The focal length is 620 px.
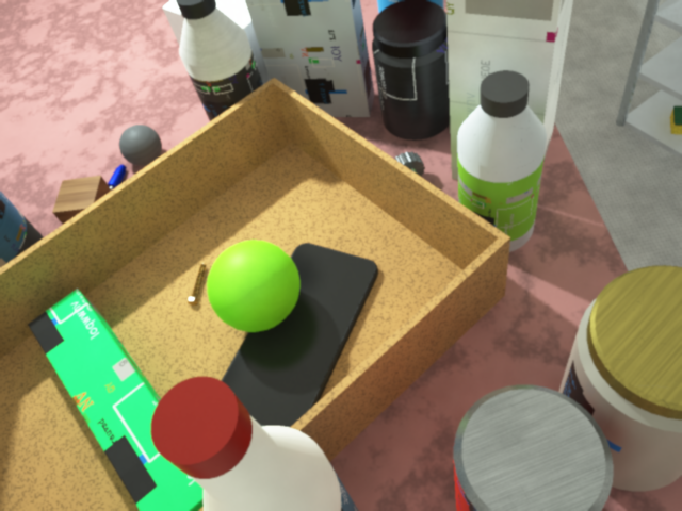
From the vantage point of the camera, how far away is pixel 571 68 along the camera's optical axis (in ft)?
5.369

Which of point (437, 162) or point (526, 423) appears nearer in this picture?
point (526, 423)

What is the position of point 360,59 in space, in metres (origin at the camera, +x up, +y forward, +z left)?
(0.174, 0.551, -0.017)

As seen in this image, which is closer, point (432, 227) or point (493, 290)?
point (493, 290)

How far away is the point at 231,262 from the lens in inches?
17.07

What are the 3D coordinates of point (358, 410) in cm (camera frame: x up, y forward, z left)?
(-10.0, 40.4, -1.1)

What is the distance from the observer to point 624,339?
11.80 inches

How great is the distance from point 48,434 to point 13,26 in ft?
1.935

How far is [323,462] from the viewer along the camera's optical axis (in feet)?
0.918

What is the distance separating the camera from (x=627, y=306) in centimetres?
30.9

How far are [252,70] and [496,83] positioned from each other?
23.6cm

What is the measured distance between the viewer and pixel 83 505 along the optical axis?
43.1cm

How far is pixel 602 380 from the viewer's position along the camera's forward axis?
0.307m

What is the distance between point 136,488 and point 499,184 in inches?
12.18

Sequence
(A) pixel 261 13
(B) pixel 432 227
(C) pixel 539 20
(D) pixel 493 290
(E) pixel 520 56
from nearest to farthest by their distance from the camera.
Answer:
(C) pixel 539 20, (E) pixel 520 56, (D) pixel 493 290, (B) pixel 432 227, (A) pixel 261 13

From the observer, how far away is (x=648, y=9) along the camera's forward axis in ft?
4.083

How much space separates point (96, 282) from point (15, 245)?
0.234 ft
